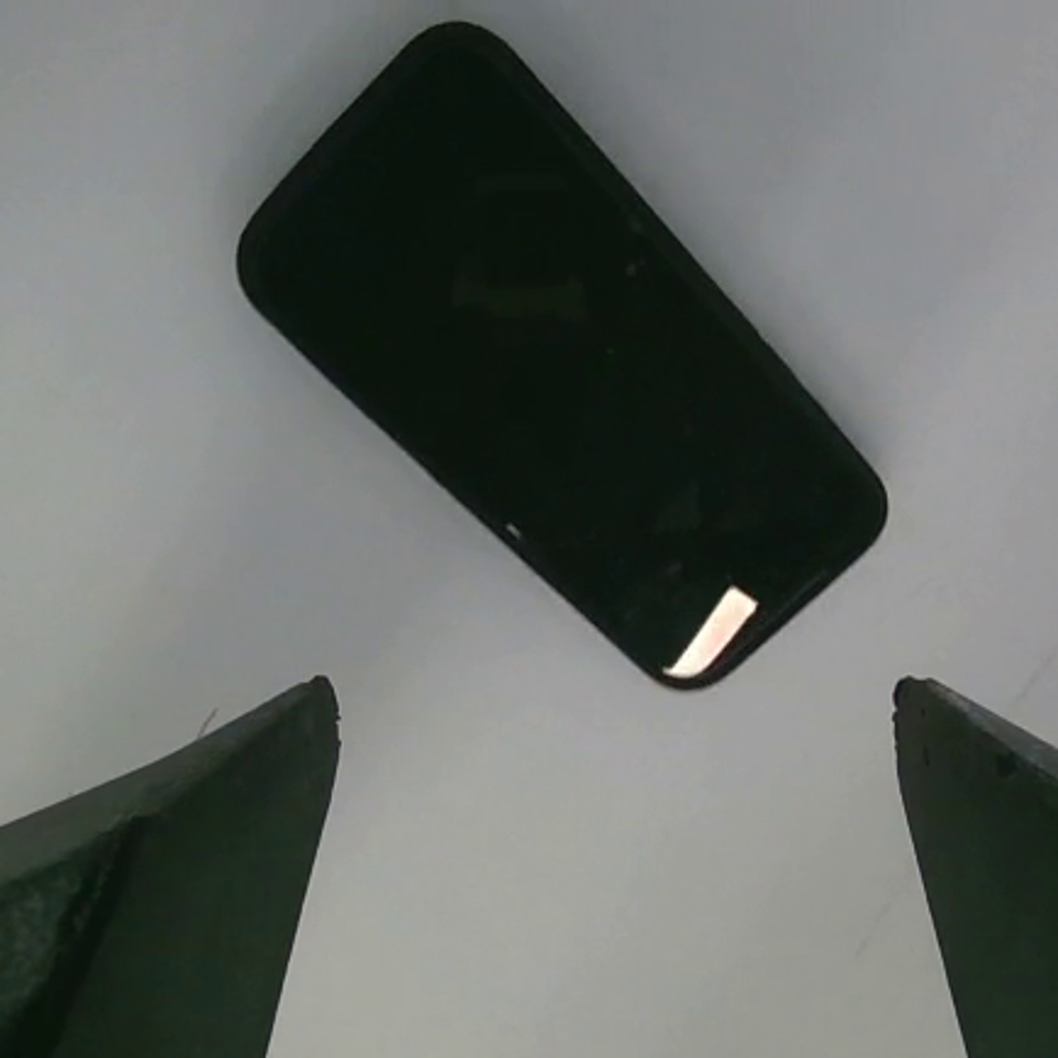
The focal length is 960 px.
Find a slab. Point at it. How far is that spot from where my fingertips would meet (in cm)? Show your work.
Where the fingertips would meet: pixel (611, 706), depth ~ 14.9 cm
Slab: pixel (552, 342), depth ~ 21.2 cm
Ahead = object depth - fingertip depth = 21.2 - 14.9 = 6.3 cm
Right of the fingertips ~ -1.4 cm
Down from the fingertips ~ -7.3 cm
Straight-line distance = sqrt(ahead**2 + right**2 + down**2) = sqrt(6.3**2 + (-1.4)**2 + (-7.3)**2) = 9.7 cm
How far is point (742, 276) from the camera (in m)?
0.213
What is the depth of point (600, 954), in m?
0.280
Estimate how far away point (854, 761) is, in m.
0.264
